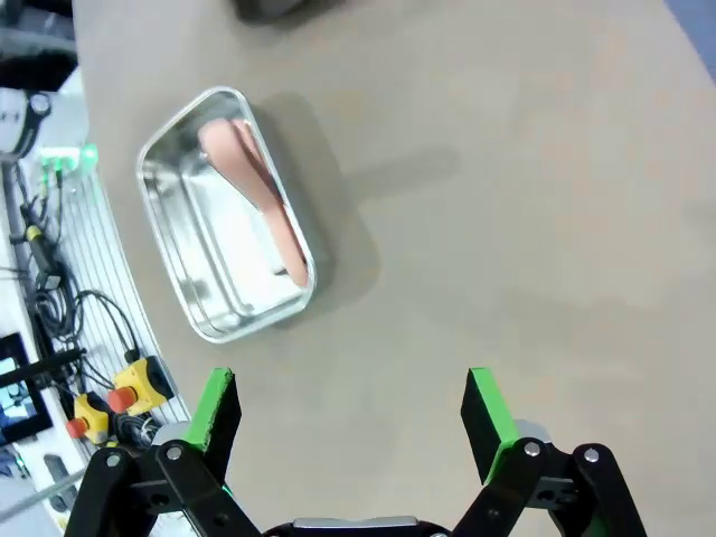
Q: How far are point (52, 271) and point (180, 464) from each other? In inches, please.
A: 30.2 in
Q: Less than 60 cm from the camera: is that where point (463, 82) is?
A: Yes.
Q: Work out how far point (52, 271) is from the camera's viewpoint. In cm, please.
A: Looks like 62.4 cm.
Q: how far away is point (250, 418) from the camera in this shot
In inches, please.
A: About 14.8 in from the camera.
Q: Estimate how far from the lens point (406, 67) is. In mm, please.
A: Roughly 287 mm from the viewpoint.
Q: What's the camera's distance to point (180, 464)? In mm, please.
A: 87 mm, roughly.
